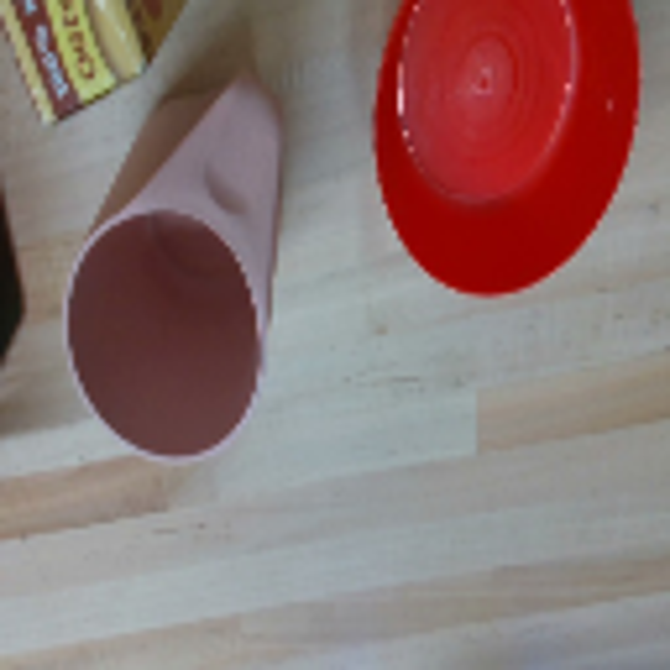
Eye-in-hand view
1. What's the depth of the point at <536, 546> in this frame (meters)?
0.425 meters.
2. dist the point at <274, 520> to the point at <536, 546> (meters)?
About 0.171 meters.
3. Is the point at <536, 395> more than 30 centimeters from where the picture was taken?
Yes
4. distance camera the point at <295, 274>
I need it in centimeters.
It's about 36.6 centimeters away.
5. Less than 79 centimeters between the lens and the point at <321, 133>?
Yes
